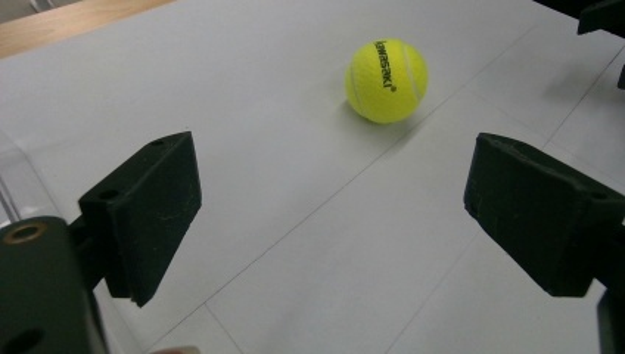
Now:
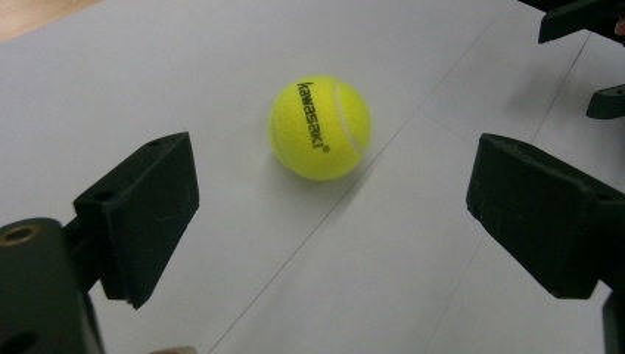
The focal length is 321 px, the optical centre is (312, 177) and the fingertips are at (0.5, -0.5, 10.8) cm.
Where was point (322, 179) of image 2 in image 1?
[383, 121]
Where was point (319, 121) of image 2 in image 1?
[390, 66]
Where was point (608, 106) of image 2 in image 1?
out of view
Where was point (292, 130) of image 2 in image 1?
[368, 73]
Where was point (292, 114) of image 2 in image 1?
[369, 61]
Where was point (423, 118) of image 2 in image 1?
[468, 93]
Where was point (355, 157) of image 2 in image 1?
[414, 102]
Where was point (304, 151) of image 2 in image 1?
[376, 89]
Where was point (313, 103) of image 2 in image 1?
[386, 54]
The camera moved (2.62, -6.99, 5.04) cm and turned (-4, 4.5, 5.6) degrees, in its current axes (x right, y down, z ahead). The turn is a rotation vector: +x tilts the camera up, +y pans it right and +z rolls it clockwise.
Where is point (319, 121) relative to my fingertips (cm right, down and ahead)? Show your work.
In image 1: (390, 66)
Lens distortion: small
Corrected for the turn = (390, 66) rotated by (4, -4.5, -5.6) degrees = (353, 36)
Disparity in y = 36 - 121 = -85 px
Pixels from centre = 36 - 177 = -141 px
Depth = (focal length × move down - pixels from centre × move ahead) / disparity = (321 × (-6.99) - (-141) × 5.04) / (-85) = (-2243.79 - (-710.64)) / (-85) = -1533.15 / (-85) = 18.0 cm
Right of the camera = (x - centre x) × depth / focal length = (319 - 312) × 18.0 / 321 = 0.4 cm
Down from the camera = (y - centre y) × depth / focal length = (121 - 177) × 18.0 / 321 = -3.1 cm
From the fingertips = (right, down, depth) - fingertips = (0.4, -3.1, 18.0) - (0.5, -0.5, 10.8) = (-0.1, -2.6, 7.2) cm
Between the fingers? no
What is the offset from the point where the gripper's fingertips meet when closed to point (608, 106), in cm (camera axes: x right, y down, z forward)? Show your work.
In image 1: out of view, so can't triangulate
Depth ≈ 20.4 cm
Right of the camera ≈ 19.0 cm
Down from the camera ≈ -4.5 cm
From the fingertips = (right, down, depth) - fingertips = (19.0, -4.5, 20.4) - (0.5, -0.5, 10.8) = (18.5, -4.0, 9.6) cm
Between the fingers? no
